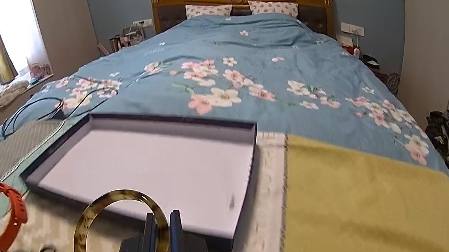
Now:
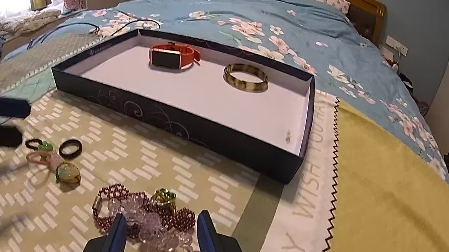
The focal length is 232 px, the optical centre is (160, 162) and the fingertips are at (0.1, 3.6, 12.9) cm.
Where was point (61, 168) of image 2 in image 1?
out of view
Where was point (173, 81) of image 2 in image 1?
[125, 166]
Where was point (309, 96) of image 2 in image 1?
[253, 147]
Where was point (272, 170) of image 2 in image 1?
[213, 244]
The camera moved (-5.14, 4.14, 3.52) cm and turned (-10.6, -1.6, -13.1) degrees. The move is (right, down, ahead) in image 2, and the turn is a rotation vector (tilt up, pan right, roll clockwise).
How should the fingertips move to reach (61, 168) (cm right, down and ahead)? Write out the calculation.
In image 1: out of view, so can't triangulate
Depth by eye: about 17.5 cm
Right of the camera: about -8.0 cm
Down from the camera: about 0.5 cm
Offset = (right, down, depth) - fingertips = (-8.0, 0.5, 17.5) - (0.1, 3.6, 12.9) = (-8.1, -3.1, 4.6) cm
If I closed now, would that point be between the fingertips? no
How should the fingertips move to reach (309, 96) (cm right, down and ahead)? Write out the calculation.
In image 1: (253, 147)
Lens distortion: too large to triangulate
Depth by eye: about 23.4 cm
Right of the camera: about 18.3 cm
Down from the camera: about -8.3 cm
Offset = (right, down, depth) - fingertips = (18.3, -8.3, 23.4) - (0.1, 3.6, 12.9) = (18.2, -11.9, 10.5) cm
If I closed now, would that point be between the fingertips? no
